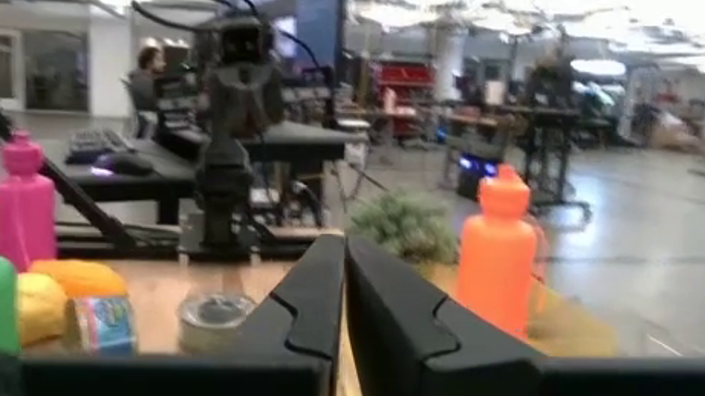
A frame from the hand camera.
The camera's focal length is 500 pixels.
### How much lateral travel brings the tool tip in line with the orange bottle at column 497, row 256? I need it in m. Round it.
About 0.19 meters to the right.

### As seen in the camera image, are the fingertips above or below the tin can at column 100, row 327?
In the camera image, the fingertips are above the tin can at column 100, row 327.

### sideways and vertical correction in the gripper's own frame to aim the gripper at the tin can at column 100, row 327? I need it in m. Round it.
Go 0.17 meters to the left and 0.21 meters down.

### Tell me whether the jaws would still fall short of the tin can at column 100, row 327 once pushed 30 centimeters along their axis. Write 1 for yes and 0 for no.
0

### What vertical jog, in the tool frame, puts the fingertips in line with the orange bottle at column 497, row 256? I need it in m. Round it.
You'd move 0.21 meters down.

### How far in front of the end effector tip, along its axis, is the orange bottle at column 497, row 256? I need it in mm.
About 349 millimeters.

